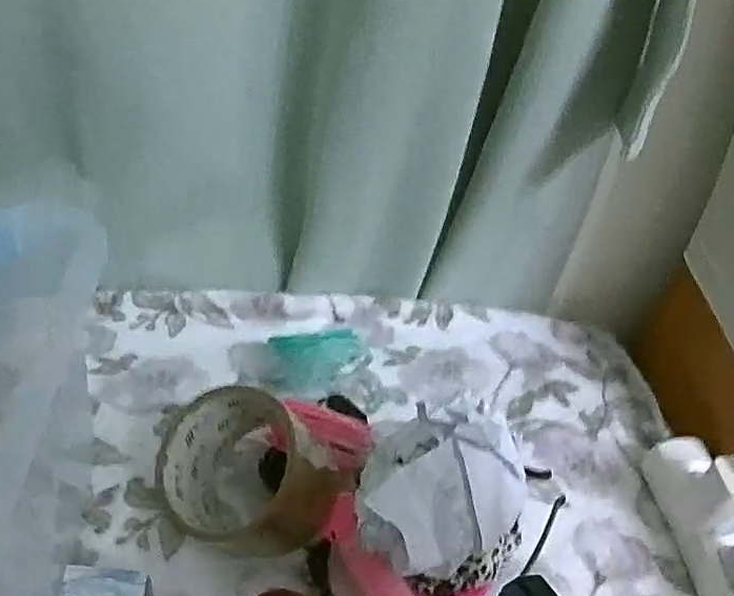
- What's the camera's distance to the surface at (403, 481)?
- 27.1 centimeters
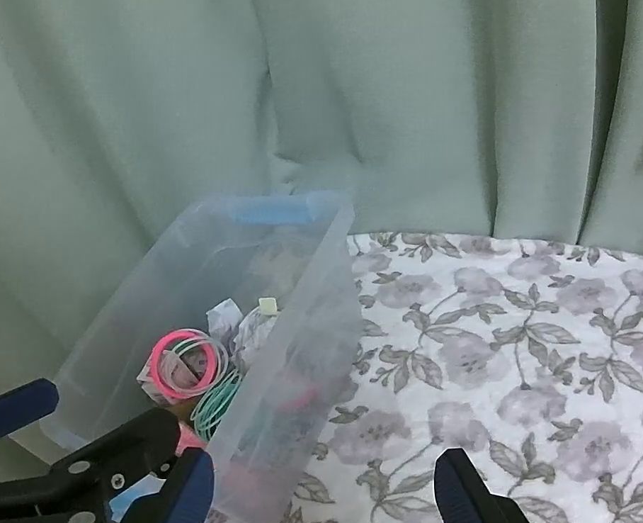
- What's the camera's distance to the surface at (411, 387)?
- 41.3 centimeters
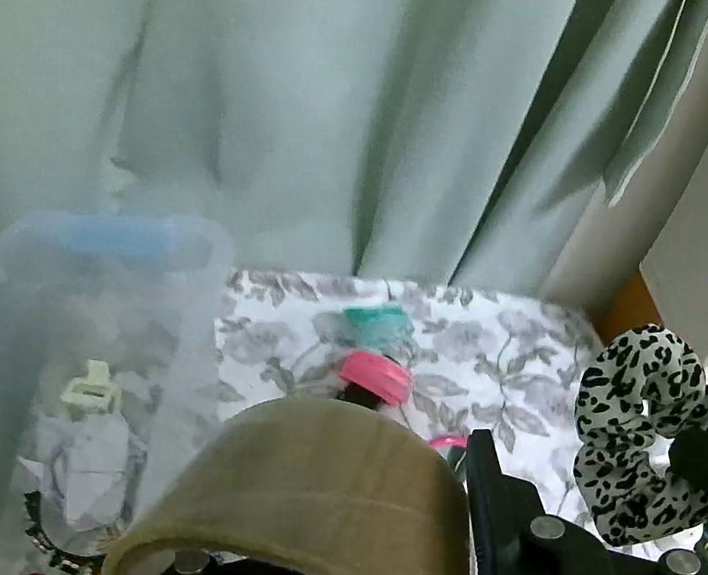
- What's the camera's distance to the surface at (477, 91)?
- 33.4 centimeters
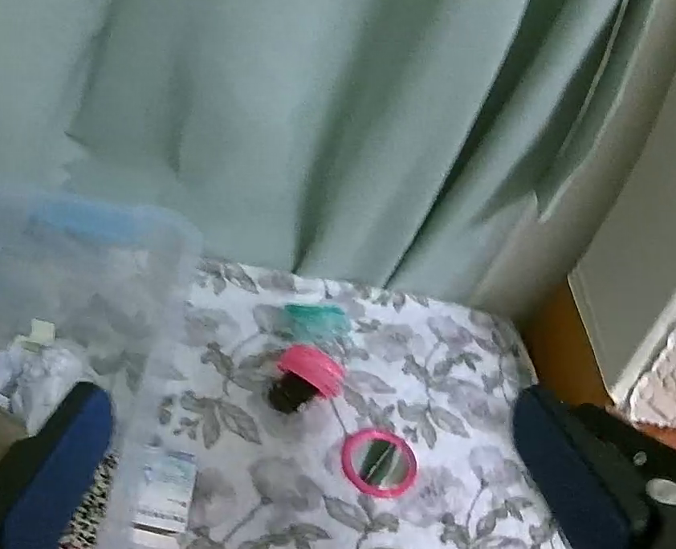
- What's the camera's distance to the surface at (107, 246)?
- 37.2 centimeters
